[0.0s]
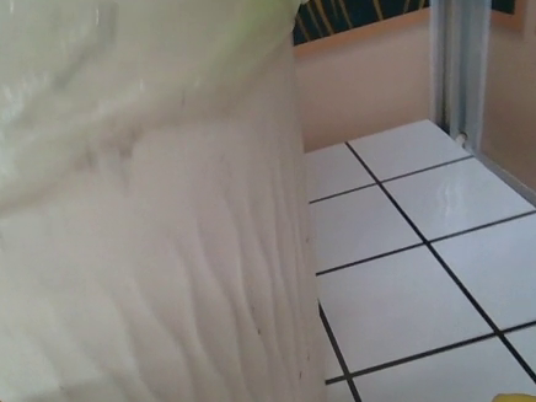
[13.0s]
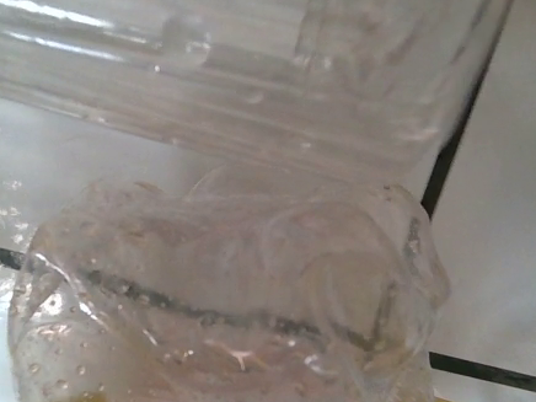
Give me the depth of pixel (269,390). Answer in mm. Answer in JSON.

{"result_mm": 61}

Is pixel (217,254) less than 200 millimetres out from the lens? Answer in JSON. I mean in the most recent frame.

{"result": true}

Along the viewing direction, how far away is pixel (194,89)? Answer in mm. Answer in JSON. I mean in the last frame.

{"result_mm": 99}

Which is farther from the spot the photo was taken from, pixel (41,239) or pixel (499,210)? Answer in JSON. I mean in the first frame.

{"result": "pixel (499,210)"}

